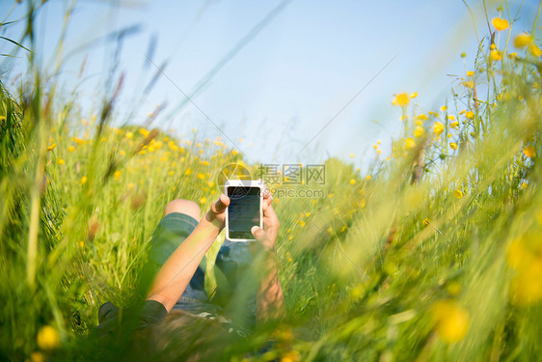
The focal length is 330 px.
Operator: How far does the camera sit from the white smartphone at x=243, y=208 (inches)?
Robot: 30.9
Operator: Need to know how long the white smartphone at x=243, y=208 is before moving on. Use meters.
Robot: 0.142
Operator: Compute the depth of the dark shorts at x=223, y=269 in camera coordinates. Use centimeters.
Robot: 91.4
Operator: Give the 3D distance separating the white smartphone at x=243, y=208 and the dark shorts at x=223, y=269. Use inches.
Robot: 9.0
